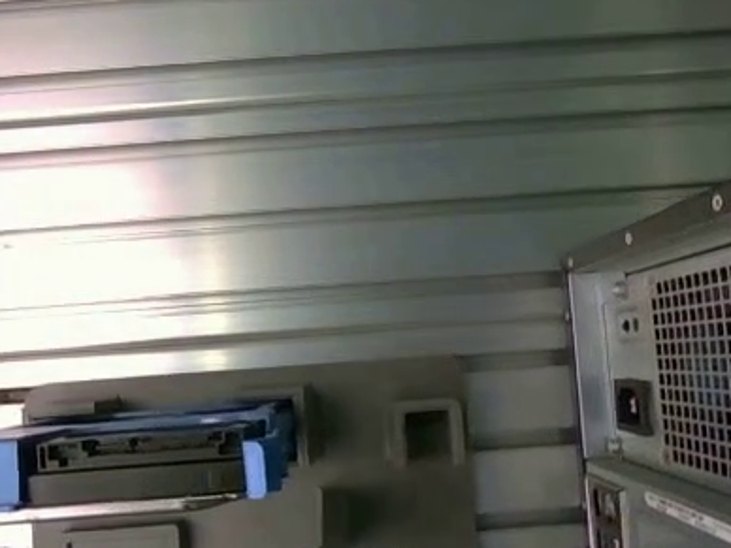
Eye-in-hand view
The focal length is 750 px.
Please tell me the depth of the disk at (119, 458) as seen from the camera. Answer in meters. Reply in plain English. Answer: The disk at (119, 458) has a depth from the camera of 0.211 m.
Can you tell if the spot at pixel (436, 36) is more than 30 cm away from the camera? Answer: Yes
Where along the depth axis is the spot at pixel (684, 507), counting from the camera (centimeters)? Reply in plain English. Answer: Relative to the camera, the spot at pixel (684, 507) sits at a depth of 25.9 cm.
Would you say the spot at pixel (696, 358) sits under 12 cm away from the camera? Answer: No
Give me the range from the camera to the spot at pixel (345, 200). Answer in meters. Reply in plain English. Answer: The distance from the camera to the spot at pixel (345, 200) is 0.379 m.
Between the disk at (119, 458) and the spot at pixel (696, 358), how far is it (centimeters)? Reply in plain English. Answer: Taking depth into account, the spot at pixel (696, 358) and the disk at (119, 458) are 20.5 cm apart.
